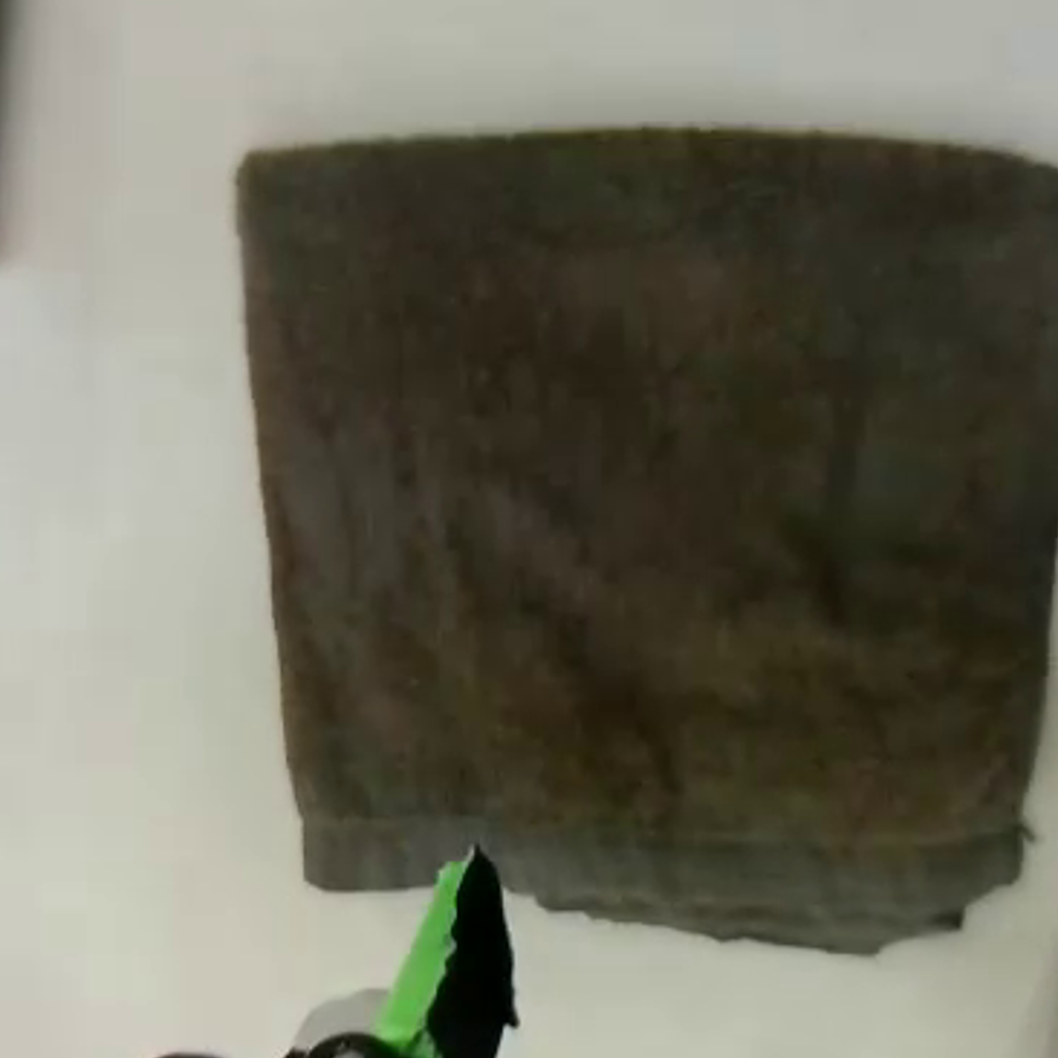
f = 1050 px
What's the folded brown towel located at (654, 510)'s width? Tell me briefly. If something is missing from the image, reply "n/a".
Roughly 16.2cm.

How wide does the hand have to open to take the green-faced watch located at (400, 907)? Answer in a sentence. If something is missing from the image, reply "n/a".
n/a

